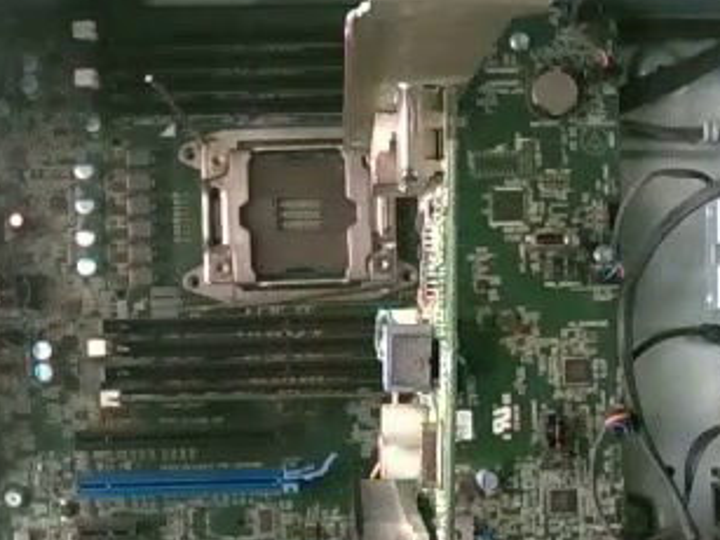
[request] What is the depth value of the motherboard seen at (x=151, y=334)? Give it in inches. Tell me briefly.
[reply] I'd estimate 15.8 inches.
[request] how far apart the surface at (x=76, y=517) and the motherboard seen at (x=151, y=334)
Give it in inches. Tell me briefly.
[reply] About 3.5 inches.
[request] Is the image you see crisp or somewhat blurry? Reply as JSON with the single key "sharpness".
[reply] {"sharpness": "somewhat blurry"}
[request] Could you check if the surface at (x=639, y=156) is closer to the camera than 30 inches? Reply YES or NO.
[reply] YES
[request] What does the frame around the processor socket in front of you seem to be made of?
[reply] Metal
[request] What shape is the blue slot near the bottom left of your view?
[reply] Long, thin and straight
